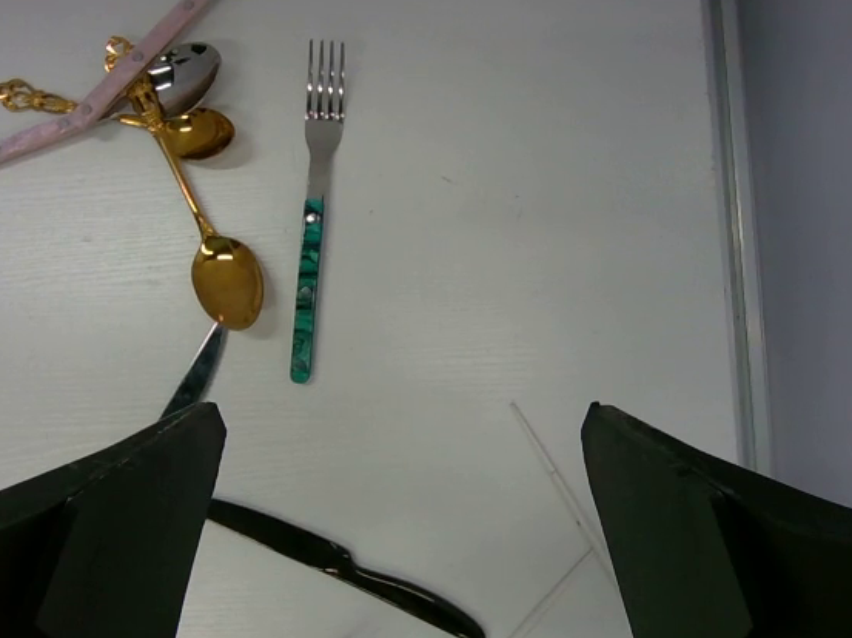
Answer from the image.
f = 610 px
Q1. If x increases rightward in the image, is the image x of the black knife at 302,546 minus the image x of the pink handle at 56,130 negative or positive?
A1. Positive.

Q2. Going straight to the pink handle at 56,130 from the teal-handled fork at 327,91, does the wrist move toward the image's left or right side?
A2. Left.

